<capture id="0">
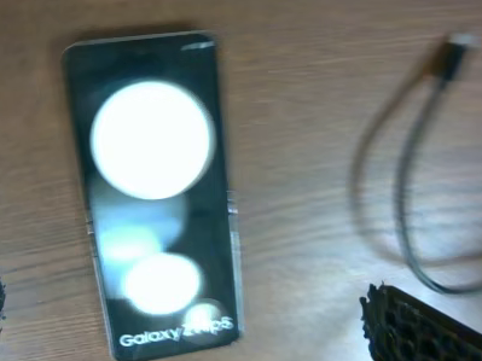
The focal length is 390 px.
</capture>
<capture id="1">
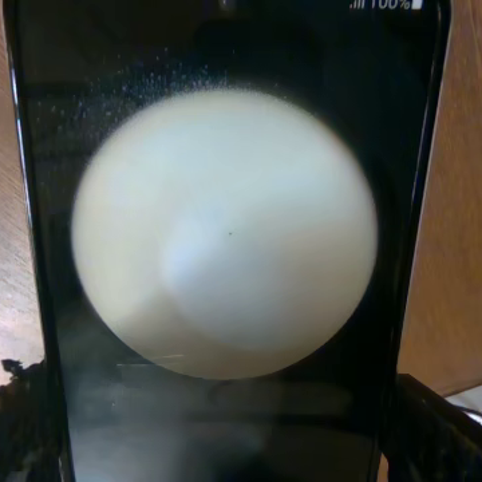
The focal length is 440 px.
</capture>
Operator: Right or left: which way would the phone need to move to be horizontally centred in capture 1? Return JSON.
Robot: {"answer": "left"}
